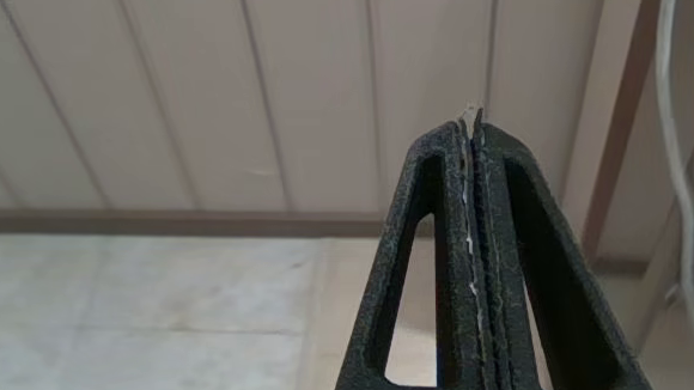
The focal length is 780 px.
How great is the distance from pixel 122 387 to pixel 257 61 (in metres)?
0.385

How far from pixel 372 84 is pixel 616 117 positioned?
0.832 ft

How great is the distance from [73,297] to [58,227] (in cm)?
10.8

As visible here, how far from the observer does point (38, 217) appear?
3.182 ft

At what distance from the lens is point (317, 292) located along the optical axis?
902 millimetres

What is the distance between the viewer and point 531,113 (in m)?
0.770

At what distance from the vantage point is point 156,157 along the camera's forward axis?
867 mm

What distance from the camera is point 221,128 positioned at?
32.37 inches

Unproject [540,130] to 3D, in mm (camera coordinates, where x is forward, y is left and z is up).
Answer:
(794, -204, 67)

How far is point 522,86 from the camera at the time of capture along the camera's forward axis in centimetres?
74.2

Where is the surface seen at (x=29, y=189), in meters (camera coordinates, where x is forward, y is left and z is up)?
(0.929, 0.372, 0.007)

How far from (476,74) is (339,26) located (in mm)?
142

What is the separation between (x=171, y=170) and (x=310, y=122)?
7.25 inches

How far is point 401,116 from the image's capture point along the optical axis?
78.9cm

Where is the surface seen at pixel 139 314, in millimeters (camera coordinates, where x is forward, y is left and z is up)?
(900, 236, -136)

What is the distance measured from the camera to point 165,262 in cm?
93.9

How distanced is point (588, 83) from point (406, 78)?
175mm

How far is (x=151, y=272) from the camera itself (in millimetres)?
931
